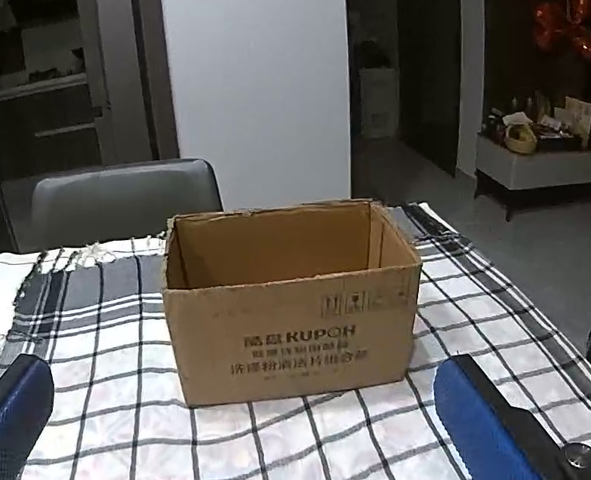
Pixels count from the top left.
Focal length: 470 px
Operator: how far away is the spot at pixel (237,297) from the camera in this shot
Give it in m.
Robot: 0.39 m
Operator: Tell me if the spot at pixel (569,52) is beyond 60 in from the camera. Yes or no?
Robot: Yes
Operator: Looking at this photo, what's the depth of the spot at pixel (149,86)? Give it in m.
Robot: 1.39 m
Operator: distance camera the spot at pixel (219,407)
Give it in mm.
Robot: 454 mm
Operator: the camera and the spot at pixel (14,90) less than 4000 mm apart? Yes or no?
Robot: Yes
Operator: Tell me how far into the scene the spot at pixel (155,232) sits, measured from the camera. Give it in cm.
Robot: 83 cm
